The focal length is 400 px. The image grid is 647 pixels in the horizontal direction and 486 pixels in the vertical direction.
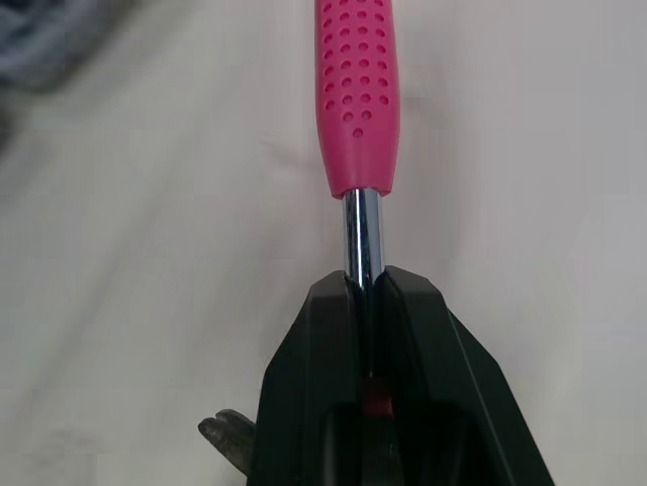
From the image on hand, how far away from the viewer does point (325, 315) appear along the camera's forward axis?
7.2cm

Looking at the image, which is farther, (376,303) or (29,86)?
(29,86)

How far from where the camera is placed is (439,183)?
135mm

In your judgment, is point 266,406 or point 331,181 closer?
point 266,406

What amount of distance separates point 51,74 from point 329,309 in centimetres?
17.2

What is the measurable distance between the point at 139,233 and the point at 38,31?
0.288 feet

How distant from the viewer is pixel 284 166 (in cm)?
14.2

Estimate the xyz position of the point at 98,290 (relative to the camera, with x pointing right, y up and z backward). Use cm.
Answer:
(-8.6, -1.6, -15.0)

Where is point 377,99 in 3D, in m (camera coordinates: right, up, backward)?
(0.014, 0.037, -0.098)

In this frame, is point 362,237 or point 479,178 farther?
point 479,178

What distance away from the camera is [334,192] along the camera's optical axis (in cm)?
9.8

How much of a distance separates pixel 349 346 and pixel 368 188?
1.72 inches

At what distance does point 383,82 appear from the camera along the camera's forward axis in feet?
0.330

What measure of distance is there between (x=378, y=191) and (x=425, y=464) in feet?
0.193

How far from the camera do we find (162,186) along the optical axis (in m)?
0.152

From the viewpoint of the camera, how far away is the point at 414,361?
2.44 inches

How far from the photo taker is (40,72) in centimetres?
16.4
